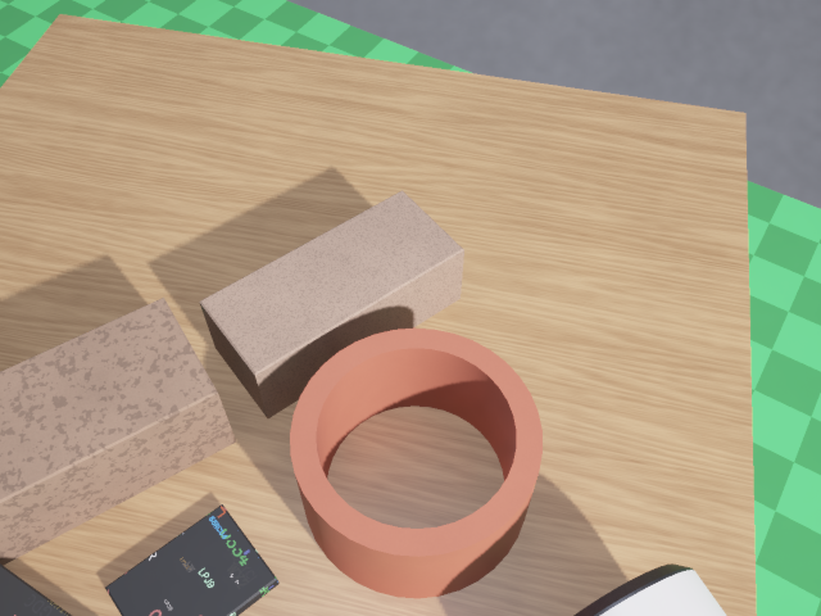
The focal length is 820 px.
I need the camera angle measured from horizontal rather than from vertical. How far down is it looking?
54 degrees.

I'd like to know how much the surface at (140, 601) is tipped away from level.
0 degrees.

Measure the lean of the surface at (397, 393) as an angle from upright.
0 degrees.

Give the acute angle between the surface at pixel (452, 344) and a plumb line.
90 degrees.

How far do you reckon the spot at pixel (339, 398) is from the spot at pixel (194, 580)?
90 millimetres.

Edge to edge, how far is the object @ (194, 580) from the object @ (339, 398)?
21 millimetres.

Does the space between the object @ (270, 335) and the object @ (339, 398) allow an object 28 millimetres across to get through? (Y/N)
N.

